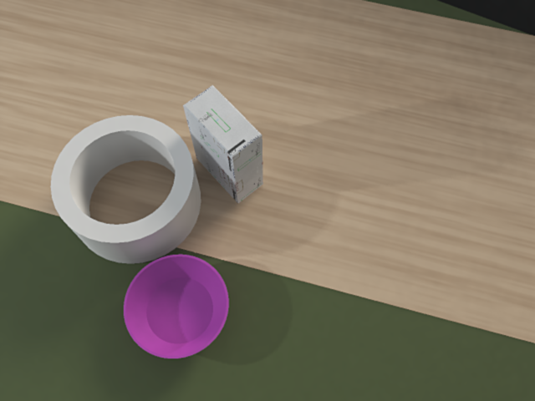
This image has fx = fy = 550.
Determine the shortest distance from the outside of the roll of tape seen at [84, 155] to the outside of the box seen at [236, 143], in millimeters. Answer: 9
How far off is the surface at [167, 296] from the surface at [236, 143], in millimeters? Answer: 127
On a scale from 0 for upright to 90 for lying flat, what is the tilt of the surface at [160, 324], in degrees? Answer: 90
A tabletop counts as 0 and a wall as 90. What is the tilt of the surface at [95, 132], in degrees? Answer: 0
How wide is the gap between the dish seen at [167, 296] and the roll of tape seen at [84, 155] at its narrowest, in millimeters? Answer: 8
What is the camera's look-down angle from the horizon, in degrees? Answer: 66
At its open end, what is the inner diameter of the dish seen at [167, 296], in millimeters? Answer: 71
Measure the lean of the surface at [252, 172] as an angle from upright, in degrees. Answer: 0
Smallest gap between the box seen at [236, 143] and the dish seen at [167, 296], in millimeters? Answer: 58
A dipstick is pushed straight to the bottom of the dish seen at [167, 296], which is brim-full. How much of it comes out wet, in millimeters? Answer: 17
